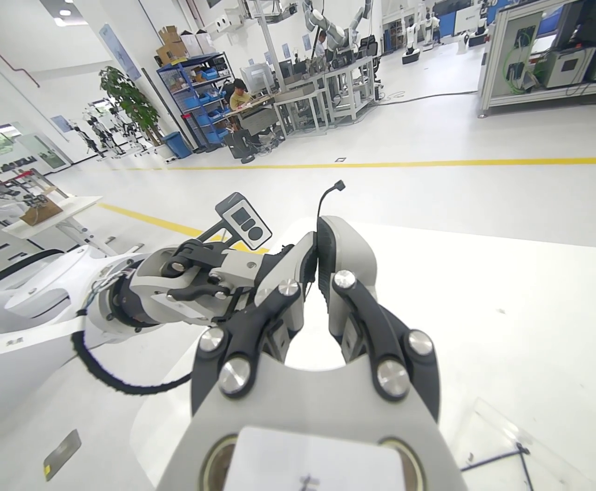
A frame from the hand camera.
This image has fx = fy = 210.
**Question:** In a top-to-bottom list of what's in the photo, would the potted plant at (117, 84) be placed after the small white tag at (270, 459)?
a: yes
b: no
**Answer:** b

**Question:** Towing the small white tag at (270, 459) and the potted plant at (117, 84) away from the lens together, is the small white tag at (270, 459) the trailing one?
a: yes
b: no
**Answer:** a

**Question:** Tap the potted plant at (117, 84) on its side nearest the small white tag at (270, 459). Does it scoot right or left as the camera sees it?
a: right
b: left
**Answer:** b

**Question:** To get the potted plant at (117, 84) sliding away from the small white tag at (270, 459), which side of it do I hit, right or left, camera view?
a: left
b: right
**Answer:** b

